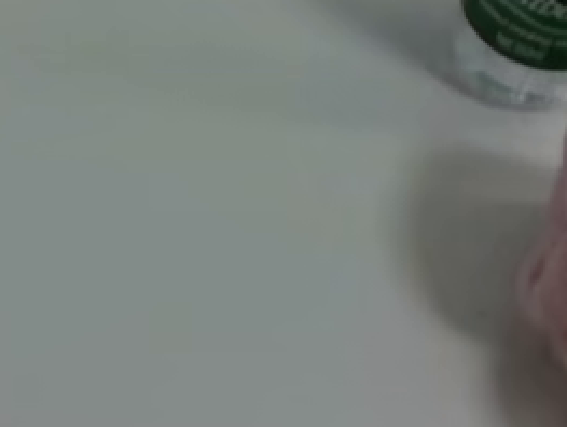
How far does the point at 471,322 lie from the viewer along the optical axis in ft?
1.40

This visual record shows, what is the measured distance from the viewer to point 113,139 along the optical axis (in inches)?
17.78

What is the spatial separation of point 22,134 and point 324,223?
4.26 inches

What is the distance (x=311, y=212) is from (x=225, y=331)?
0.06m

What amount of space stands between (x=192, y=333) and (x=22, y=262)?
6.0 centimetres

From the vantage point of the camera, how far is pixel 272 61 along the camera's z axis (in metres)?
0.48

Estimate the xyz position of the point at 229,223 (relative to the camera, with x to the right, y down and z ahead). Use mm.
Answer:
(-18, 3, 437)

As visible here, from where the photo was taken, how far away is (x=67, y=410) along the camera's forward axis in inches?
15.33

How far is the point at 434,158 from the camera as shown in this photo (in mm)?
464

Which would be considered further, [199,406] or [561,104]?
[561,104]

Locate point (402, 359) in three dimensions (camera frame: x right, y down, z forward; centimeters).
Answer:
(3.6, 4.5, 41.5)

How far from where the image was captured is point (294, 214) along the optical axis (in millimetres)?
442

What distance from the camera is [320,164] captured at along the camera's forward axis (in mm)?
456

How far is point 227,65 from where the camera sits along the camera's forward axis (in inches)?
18.82

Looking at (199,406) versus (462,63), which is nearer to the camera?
(199,406)

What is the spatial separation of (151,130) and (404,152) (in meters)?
0.09

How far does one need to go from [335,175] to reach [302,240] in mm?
31

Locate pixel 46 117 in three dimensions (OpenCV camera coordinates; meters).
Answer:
(-0.083, -0.033, 0.454)

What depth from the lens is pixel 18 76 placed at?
463 mm

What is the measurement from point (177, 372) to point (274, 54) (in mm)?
138
